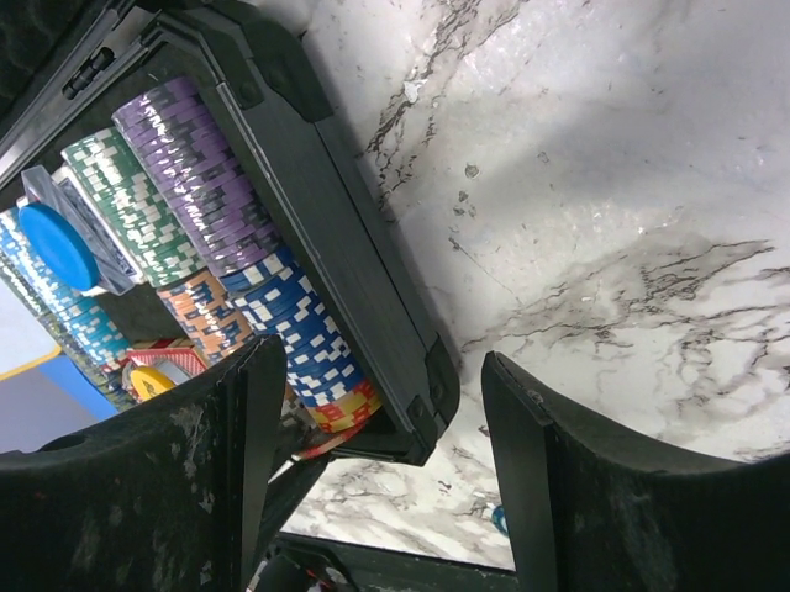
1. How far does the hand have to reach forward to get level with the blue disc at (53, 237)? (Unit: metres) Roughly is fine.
about 0.10 m
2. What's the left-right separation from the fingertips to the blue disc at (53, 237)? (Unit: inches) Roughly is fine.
6 in to the left
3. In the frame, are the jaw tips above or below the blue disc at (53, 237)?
below
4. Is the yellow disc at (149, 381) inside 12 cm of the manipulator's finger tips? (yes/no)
no
